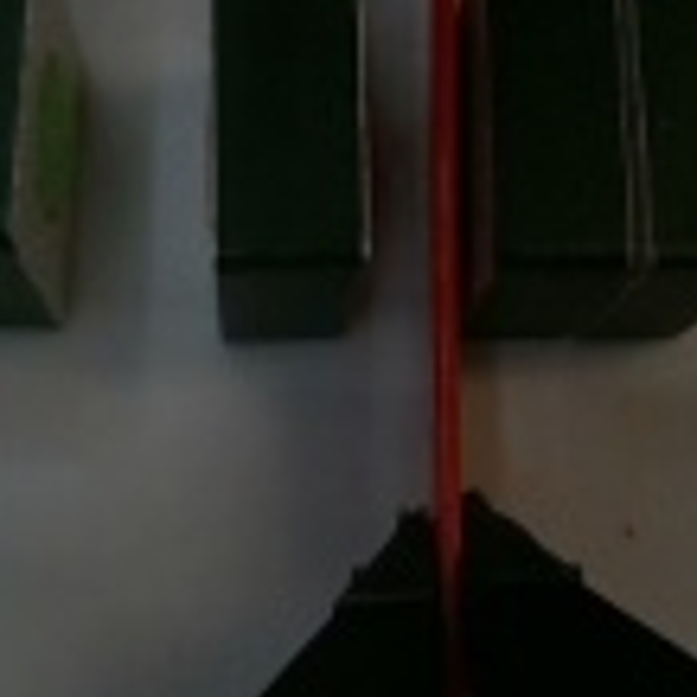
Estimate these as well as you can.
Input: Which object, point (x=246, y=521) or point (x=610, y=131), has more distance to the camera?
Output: point (x=246, y=521)
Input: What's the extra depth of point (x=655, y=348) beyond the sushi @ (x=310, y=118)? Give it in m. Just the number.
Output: 0.030
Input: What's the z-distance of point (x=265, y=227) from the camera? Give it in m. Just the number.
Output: 0.113
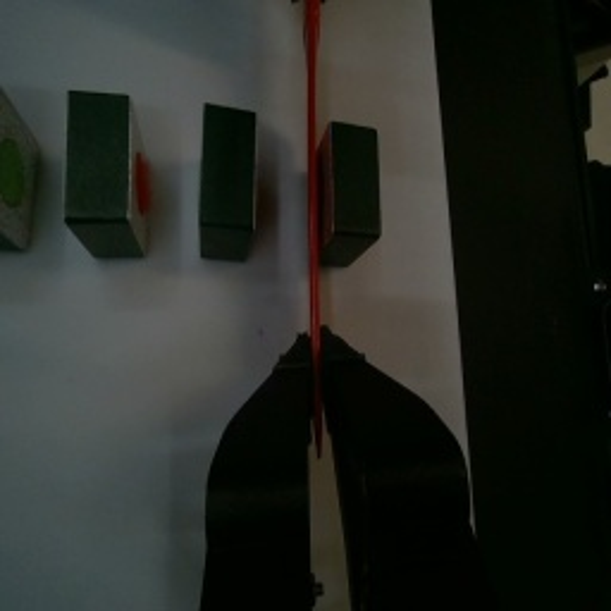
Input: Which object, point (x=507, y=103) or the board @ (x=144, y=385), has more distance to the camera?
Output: point (x=507, y=103)
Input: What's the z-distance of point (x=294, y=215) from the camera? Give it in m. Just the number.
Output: 0.152
